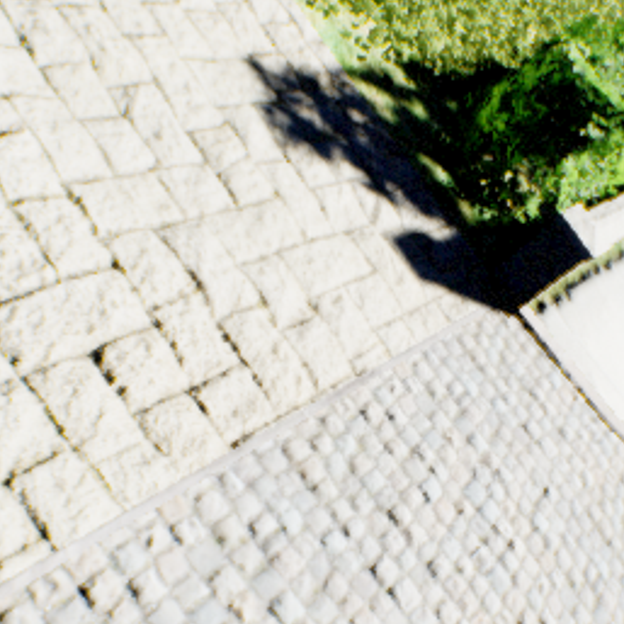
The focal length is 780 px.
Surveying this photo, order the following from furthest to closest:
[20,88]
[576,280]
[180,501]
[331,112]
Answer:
[576,280]
[331,112]
[20,88]
[180,501]

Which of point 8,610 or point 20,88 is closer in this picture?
point 8,610

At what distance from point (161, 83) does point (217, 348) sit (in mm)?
2094

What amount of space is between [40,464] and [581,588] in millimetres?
3702

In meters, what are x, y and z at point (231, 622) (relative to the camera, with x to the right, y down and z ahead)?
(-0.37, 1.50, 3.67)

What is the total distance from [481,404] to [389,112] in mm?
3044

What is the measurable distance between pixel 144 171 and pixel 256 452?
1938 millimetres

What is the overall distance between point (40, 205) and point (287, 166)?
204 cm

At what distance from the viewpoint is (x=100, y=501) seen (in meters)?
3.71

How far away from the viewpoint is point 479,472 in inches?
207

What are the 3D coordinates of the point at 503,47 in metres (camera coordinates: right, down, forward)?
(2.46, -3.27, 9.89)

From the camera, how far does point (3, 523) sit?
3.43m

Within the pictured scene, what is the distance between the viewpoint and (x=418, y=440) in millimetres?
5112

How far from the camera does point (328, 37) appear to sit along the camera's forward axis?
24.4 feet

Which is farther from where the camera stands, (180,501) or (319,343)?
(319,343)

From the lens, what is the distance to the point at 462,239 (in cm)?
690

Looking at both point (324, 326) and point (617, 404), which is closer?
point (324, 326)

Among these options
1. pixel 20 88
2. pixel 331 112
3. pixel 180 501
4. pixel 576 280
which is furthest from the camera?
pixel 576 280

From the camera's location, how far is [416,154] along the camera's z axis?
723cm

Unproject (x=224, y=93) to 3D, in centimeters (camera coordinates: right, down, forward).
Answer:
(-59, -157, 602)

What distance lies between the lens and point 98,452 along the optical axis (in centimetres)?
385

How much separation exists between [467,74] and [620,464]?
15.2 ft

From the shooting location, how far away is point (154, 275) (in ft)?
15.3
